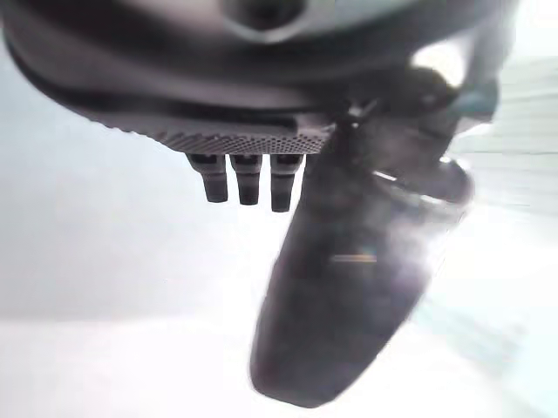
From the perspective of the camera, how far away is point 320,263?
0.062 meters

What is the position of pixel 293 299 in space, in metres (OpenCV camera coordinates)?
(0.003, 0.021, 0.067)

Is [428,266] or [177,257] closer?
[428,266]

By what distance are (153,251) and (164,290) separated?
12.4cm

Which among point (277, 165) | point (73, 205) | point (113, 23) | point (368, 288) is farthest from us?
point (73, 205)

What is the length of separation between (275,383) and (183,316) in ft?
2.715

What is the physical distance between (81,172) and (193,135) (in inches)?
31.92

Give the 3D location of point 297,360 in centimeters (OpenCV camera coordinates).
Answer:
(0.5, 3.9, 7.3)

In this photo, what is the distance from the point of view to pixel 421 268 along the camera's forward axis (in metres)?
0.063

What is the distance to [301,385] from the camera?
7.7cm

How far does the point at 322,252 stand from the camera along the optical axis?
0.061 metres

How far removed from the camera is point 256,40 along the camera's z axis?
0.044 m

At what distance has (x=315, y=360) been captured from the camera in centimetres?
7.2

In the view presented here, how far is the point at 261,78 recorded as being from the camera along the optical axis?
0.048m

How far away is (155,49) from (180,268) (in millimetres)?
818

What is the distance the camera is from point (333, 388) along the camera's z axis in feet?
0.251

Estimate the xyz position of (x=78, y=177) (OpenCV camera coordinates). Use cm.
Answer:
(-53.2, -11.1, 68.9)

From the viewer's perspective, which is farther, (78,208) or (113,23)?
(78,208)

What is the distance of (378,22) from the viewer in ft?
0.145

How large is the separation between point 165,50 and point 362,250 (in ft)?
0.257

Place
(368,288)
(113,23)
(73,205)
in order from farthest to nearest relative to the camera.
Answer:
(73,205)
(368,288)
(113,23)

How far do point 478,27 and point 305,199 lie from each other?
4.6 centimetres
